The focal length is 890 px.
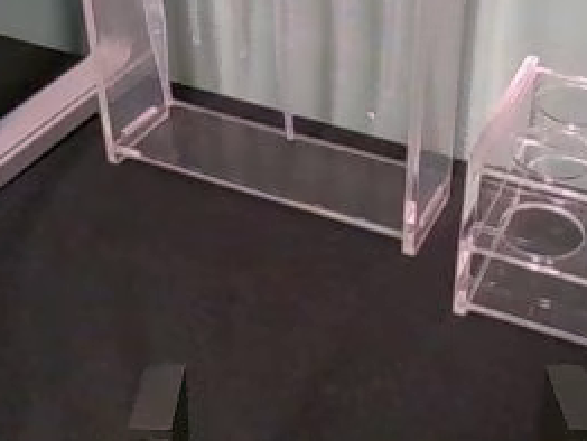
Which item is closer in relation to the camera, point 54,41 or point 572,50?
point 572,50

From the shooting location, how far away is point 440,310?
0.338 m

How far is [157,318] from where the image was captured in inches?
13.35

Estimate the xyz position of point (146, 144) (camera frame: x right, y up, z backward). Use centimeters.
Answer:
(-6.9, 3.7, -42.2)

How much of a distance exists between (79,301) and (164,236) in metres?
0.047

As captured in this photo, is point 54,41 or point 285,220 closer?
point 285,220

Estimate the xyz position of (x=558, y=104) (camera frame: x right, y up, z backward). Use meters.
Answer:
(0.111, 0.049, -0.363)

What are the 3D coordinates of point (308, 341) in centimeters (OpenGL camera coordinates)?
(0.6, -4.3, -32.8)

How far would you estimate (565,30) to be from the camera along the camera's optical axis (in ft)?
1.159

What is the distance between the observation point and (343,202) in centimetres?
38.7

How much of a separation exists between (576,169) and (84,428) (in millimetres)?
220

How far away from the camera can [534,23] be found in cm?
35.8

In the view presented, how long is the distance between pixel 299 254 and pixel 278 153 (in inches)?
2.69

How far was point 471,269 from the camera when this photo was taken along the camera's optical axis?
34.3 cm

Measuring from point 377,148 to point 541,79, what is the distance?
0.304 feet

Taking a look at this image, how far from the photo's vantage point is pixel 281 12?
16.07 inches

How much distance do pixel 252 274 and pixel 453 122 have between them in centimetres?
11.4

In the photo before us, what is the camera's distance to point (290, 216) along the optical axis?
0.384 metres

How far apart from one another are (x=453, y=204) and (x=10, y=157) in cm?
20.0

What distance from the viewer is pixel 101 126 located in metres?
0.441

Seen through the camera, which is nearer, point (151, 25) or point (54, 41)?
point (151, 25)
